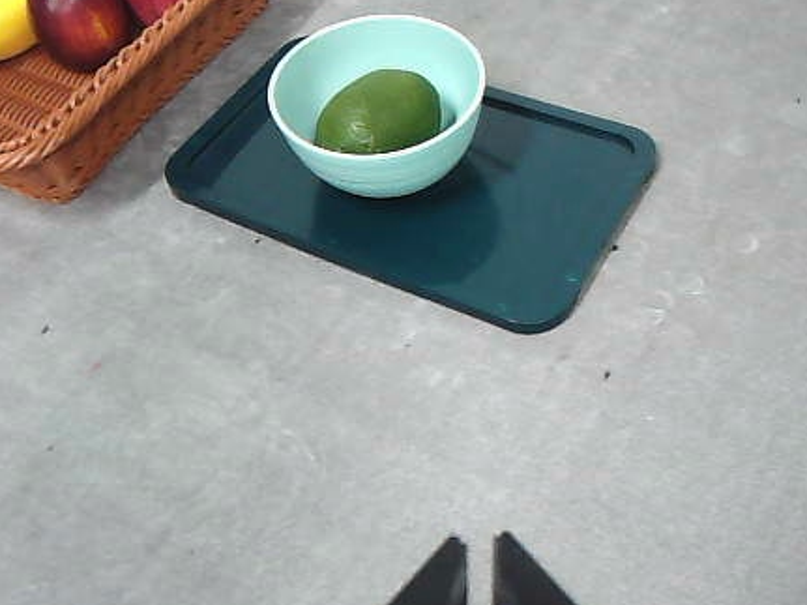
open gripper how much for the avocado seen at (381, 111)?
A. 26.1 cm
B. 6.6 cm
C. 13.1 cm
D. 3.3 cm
B

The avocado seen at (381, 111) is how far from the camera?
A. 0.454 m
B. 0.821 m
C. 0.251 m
A

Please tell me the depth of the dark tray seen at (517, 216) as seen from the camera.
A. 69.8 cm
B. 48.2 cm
B

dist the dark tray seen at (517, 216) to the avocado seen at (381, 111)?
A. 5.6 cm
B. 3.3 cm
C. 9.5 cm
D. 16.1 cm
C

